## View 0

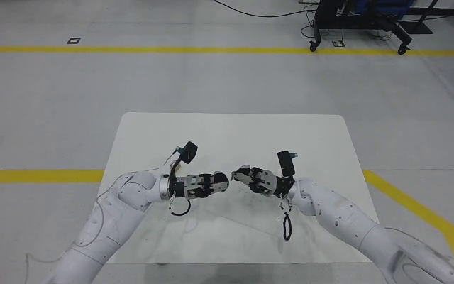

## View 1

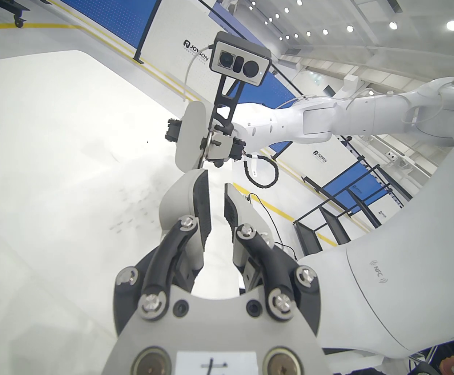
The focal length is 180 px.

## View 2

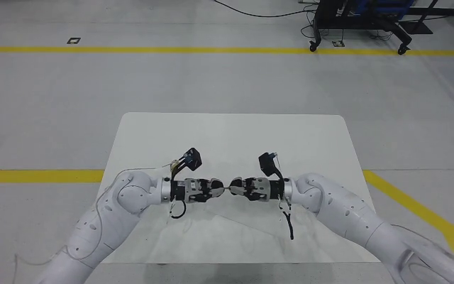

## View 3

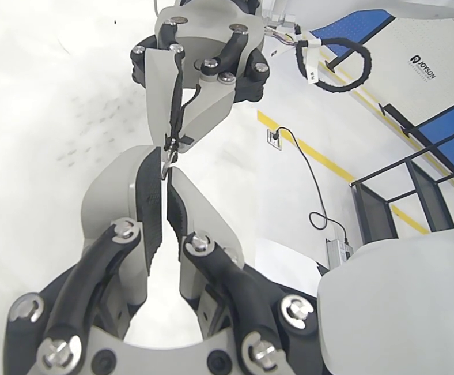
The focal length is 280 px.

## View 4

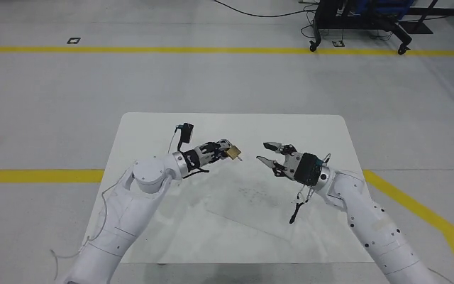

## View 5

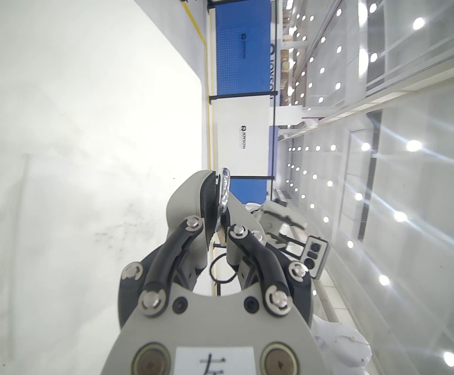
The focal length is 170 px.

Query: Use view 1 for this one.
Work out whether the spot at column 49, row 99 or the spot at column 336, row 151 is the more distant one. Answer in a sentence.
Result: The spot at column 336, row 151 is more distant.
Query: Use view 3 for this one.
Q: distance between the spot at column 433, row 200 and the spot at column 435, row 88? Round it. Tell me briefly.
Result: Just about 8 feet.
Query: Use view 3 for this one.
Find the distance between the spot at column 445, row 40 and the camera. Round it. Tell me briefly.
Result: About 10 feet.
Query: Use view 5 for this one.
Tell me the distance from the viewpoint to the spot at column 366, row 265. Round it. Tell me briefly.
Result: Approximately 19 feet.
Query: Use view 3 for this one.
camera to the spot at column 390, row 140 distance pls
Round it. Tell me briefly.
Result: Looks like 12 feet.
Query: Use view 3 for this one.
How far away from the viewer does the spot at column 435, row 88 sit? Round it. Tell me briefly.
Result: Roughly 12 feet.
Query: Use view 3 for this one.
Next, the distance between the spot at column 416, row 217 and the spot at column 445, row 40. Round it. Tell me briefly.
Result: Around 6 feet, point to point.
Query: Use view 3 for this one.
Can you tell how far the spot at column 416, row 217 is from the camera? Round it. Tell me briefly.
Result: 10 feet.
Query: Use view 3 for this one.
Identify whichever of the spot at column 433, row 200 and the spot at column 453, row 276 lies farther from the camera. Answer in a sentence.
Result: The spot at column 433, row 200 is farther.
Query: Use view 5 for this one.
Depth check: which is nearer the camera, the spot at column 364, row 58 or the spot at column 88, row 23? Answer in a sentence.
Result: The spot at column 88, row 23 is nearer.
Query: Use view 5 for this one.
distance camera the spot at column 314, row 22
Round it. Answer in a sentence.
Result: It's 22 feet away.
